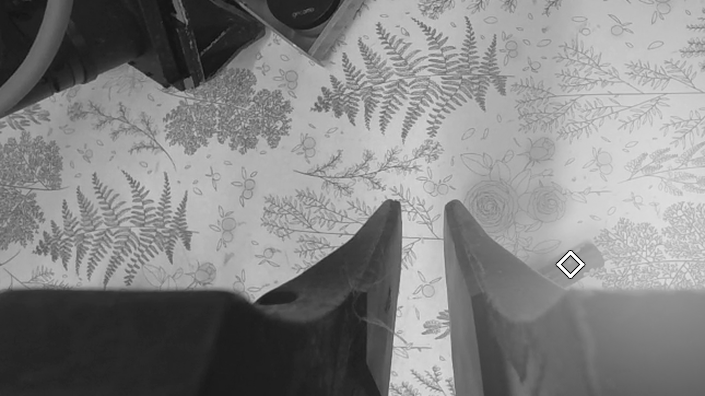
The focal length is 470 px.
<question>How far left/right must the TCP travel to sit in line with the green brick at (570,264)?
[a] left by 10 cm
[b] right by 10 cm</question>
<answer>b</answer>
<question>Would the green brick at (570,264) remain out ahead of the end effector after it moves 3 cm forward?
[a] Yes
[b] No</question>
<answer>a</answer>
